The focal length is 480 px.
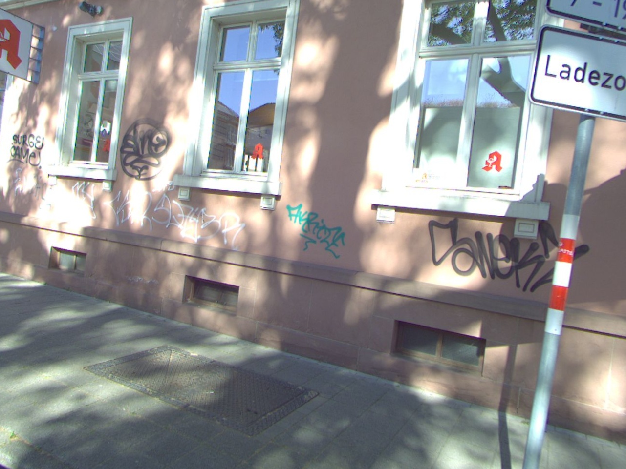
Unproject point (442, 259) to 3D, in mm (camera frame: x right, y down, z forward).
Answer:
(1136, 214, 4332)

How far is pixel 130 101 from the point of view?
6166 millimetres

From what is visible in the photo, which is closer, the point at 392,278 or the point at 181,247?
the point at 392,278

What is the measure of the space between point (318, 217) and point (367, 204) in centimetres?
53

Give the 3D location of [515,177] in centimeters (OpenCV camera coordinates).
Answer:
(191, -52, 473)

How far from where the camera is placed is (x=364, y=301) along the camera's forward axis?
4.57m

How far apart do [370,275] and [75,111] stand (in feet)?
16.9

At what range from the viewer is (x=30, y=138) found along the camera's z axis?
705 cm

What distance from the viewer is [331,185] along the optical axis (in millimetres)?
4859

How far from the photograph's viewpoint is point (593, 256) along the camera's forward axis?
3881mm

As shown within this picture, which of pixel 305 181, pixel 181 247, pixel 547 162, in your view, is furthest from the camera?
pixel 181 247

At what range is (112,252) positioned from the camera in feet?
20.0

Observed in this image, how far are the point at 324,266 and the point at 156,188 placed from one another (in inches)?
96.7

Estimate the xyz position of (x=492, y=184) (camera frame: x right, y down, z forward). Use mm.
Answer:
(1733, -464, 4809)

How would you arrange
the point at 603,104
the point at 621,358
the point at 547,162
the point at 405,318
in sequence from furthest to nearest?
1. the point at 405,318
2. the point at 547,162
3. the point at 621,358
4. the point at 603,104

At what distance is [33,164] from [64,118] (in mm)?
886

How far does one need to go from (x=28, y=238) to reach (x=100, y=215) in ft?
5.08

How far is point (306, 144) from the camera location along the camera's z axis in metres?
5.01

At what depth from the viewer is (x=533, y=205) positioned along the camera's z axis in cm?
401

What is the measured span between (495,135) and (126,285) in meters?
4.54

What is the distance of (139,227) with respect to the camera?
5.98 m

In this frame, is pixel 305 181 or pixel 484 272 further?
pixel 305 181

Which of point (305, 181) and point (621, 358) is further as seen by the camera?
point (305, 181)
